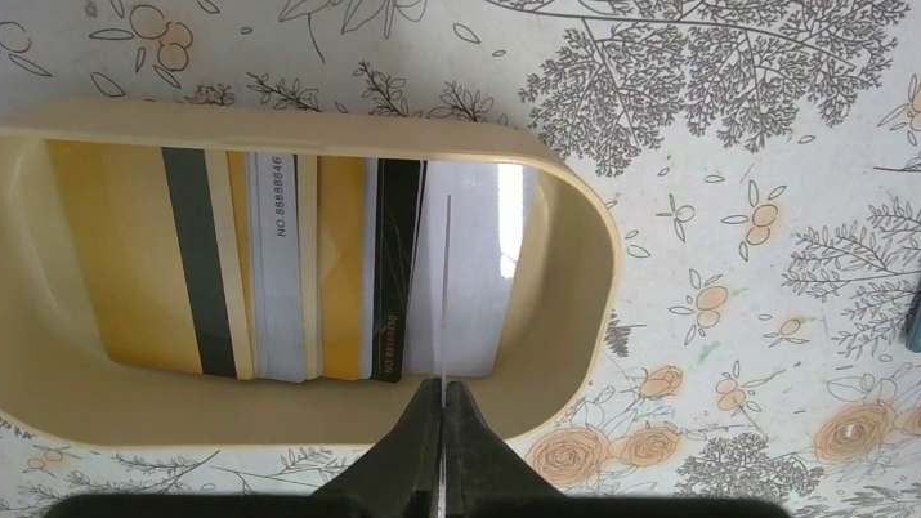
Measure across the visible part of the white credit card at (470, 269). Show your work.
Physical size ≈ 3.5 cm
Endpoints: (415, 262), (513, 275)
Size in the image = √((513 - 415)² + (275 - 262)²) = 99 px
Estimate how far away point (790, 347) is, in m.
0.239
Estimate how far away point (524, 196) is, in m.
0.179
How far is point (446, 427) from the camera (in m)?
0.105
